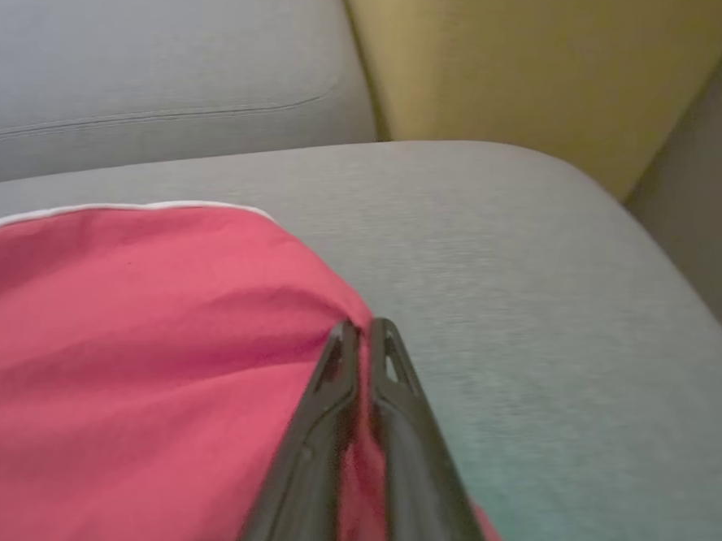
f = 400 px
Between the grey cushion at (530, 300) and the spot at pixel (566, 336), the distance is 0.9 in.
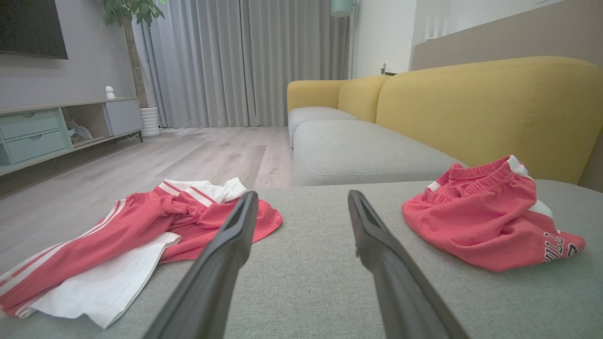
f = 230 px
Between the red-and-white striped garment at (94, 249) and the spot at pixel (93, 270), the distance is 0.9 in.
